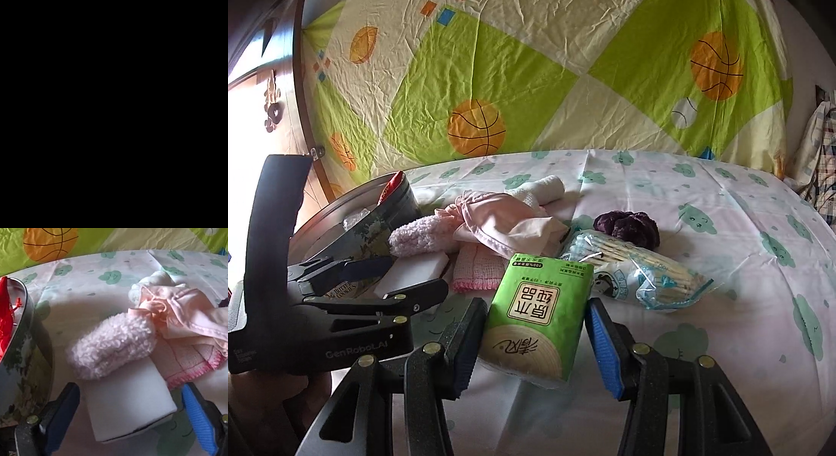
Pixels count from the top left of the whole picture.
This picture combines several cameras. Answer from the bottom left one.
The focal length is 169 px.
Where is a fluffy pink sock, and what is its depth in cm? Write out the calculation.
Position in the image: (107, 345)
Opposite edges: (71, 365), (153, 324)
Apparent size = sqrt((153 - 71)^2 + (365 - 324)^2) = 92 px
Actual size ≈ 6.3 cm
Depth = focal length * actual size / apparent size = 169 * 6.3 / 92 = 11.6 cm
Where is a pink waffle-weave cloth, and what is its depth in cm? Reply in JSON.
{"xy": [185, 362], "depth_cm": 14.6}
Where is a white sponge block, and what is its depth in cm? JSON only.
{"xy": [129, 401], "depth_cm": 10.7}
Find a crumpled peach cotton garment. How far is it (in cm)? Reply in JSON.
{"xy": [179, 315], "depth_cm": 12.7}
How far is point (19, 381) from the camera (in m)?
0.093
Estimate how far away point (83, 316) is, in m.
0.216
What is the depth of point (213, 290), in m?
0.264
